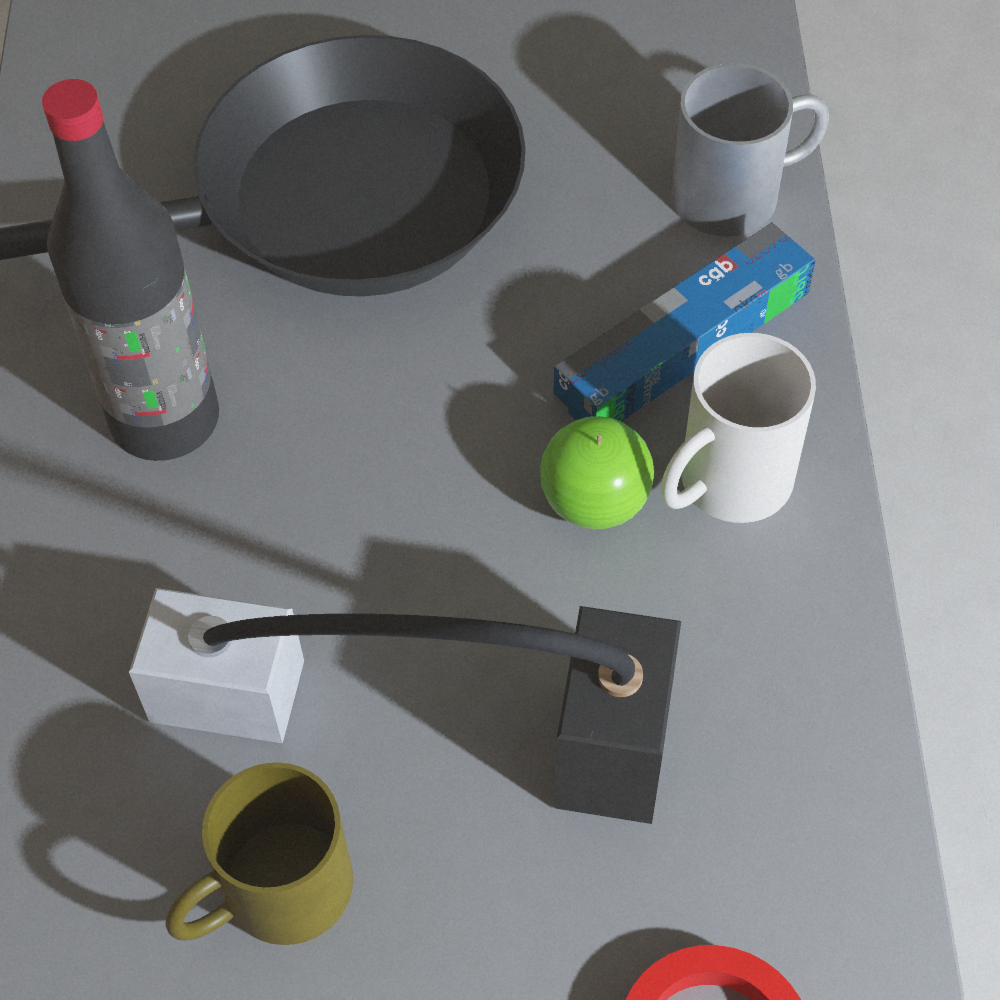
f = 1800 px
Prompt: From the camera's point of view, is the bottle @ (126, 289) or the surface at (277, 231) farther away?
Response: The surface at (277, 231)

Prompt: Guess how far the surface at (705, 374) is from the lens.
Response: Approx. 114.5 centimetres

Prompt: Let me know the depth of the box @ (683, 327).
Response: Approx. 122.3 centimetres

